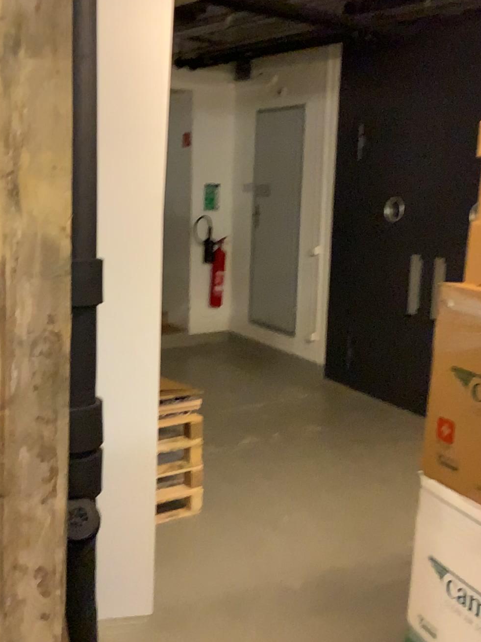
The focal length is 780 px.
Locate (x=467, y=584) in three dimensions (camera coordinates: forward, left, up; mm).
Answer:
(2347, -671, -776)

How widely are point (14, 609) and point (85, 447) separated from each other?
642mm

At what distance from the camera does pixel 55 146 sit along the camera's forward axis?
1.98m

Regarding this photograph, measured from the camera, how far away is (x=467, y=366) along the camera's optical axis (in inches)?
92.2

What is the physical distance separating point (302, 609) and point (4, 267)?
6.43 ft

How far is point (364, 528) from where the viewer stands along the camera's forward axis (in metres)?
3.91

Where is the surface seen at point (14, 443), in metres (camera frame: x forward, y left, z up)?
(1.95, 0.56, -0.31)

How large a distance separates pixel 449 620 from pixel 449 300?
981 mm

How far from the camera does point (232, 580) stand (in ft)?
11.1

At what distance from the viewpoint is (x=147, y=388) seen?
112 inches

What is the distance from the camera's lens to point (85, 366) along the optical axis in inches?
101

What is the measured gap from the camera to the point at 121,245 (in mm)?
2595

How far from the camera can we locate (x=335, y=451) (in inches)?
192

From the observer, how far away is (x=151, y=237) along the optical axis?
2701 mm

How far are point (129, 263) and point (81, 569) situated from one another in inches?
40.0

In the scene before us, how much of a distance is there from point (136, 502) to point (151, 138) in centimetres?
132

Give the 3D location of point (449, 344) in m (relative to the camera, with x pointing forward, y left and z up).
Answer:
(2.42, -0.64, -0.07)
